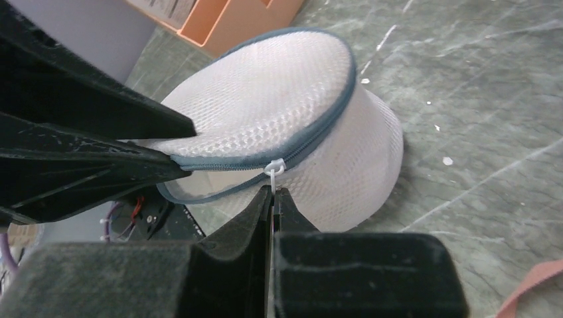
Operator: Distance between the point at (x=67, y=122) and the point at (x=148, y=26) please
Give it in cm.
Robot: It comes to 55.9 cm.
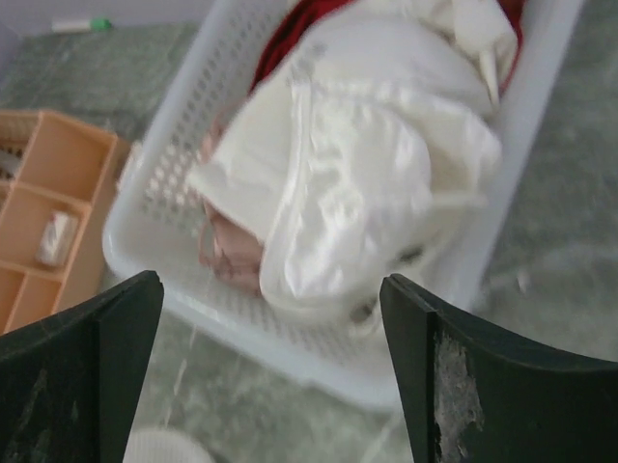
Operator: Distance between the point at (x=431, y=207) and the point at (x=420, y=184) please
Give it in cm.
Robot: It comes to 1.7 cm.
